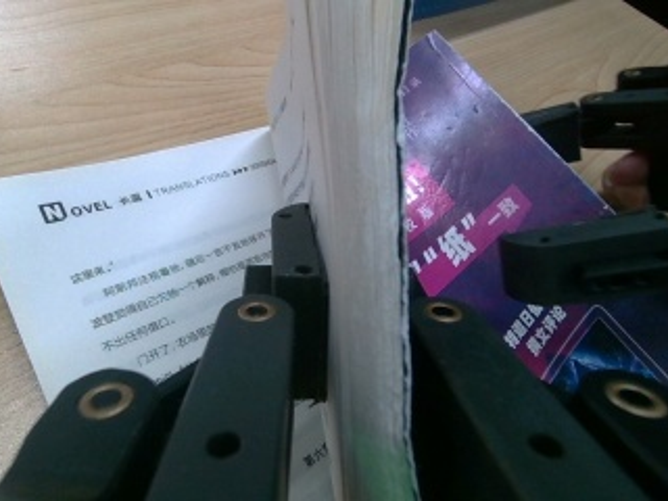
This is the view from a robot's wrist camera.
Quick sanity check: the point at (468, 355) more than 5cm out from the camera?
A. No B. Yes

B

